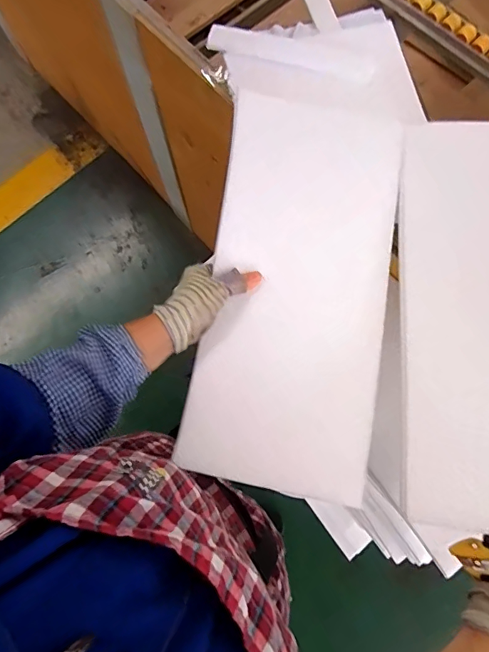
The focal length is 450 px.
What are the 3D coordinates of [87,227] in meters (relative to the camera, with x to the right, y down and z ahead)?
(-0.549, -0.345, 1.584)

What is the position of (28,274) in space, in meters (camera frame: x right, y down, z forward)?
(-0.737, -0.177, 1.548)

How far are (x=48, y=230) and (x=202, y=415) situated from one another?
4.298ft

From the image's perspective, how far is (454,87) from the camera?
1286mm

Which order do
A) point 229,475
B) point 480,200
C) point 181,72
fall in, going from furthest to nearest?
point 181,72 > point 480,200 > point 229,475

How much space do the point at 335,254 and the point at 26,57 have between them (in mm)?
1670

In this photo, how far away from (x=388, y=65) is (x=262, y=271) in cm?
39.0

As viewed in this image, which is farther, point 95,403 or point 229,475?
point 229,475

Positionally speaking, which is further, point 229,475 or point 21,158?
point 21,158

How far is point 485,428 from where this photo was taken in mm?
670

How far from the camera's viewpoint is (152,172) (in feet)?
5.338

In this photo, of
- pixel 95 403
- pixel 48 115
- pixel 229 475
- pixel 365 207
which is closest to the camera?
pixel 95 403

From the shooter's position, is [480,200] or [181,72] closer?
[480,200]

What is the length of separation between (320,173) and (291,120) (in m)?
0.091

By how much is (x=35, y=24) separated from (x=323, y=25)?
4.177 feet

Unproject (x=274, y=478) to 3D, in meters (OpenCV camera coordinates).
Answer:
(0.033, 0.170, 0.505)

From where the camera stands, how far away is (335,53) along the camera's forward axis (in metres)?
0.681

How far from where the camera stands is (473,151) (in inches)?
24.42

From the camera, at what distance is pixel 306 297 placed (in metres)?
0.540

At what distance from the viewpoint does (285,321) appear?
1.743 feet

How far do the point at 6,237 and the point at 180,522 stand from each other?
154.7 cm

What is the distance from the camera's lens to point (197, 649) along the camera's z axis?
9.47 inches

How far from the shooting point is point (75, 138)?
167.2cm
